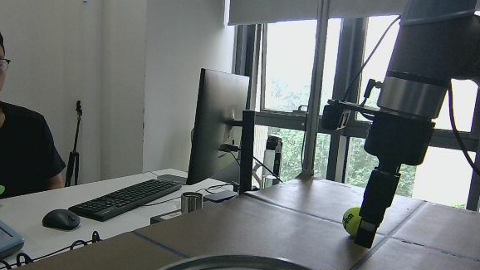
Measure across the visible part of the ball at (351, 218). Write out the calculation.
Actual span ≈ 6.1 cm
Edge pixels: (351, 208), (351, 236)
Span in pixels = 236 - 208 = 28 px
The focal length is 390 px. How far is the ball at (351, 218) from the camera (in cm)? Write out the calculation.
Distance = focal length · actual span / span in pixels = 390 · 6.1 / 28 = 85.0 cm
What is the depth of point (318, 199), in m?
1.115
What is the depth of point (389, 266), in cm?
70.8
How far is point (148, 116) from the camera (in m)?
2.474
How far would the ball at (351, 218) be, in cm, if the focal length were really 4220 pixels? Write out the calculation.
Distance = focal length · actual span / span in pixels = 4220 · 6.1 / 28 = 919.4 cm
